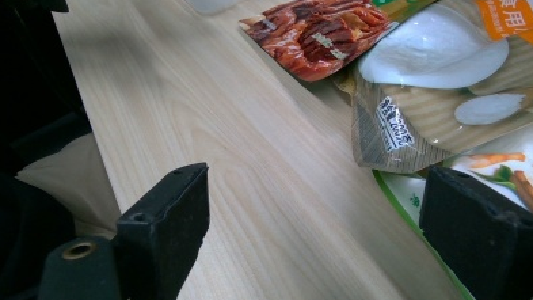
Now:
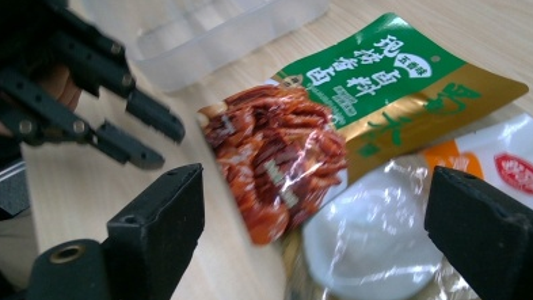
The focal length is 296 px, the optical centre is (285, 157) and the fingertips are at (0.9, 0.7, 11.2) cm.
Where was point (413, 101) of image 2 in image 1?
out of view
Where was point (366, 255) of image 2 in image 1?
[429, 63]
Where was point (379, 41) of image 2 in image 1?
out of view
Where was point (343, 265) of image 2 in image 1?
[408, 69]
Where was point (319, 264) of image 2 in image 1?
[383, 73]
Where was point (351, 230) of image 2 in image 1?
[410, 50]
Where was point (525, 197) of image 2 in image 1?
out of view
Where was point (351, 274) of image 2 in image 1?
[419, 72]
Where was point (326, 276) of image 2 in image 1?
[392, 77]
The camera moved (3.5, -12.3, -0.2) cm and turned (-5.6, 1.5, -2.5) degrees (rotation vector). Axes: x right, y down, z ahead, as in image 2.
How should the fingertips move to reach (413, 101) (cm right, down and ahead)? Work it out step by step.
Match in image 1: out of view, so can't triangulate
Depth by eye ≈ 24.0 cm
Right of the camera = (x - centre x) × depth / focal length = (413 - 285) × 24.0 / 296 = 10.4 cm
Down from the camera = (y - centre y) × depth / focal length = (101 - 157) × 24.0 / 296 = -4.5 cm
From the fingertips = (right, down, depth) - fingertips = (10.4, -4.5, 24.0) - (0.9, 0.7, 11.2) = (9.5, -5.2, 12.8) cm
Between the fingers? no
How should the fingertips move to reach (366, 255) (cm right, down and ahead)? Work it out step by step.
Match in image 1: (429, 63)
Lens distortion: small
With the camera's turn undone = (429, 63) rotated by (5.6, -1.5, 2.5) degrees = (429, 38)
Parallax in y = 38 - 255 = -217 px
Pixels from centre = 38 - 157 = -119 px
Depth = (focal length × move down - pixels from centre × move ahead) / parallax = (296 × (-12.3) - (-119) × (-0.2)) / (-217) = (-3640.8 - 23.8) / (-217) = -3664.6 / (-217) = 16.9 cm
Right of the camera = (x - centre x) × depth / focal length = (366 - 285) × 16.9 / 296 = 4.6 cm
Down from the camera = (y - centre y) × depth / focal length = (255 - 157) × 16.9 / 296 = 5.6 cm
From the fingertips = (right, down, depth) - fingertips = (4.6, 5.6, 16.9) - (0.9, 0.7, 11.2) = (3.7, 4.9, 5.7) cm
Between the fingers? no
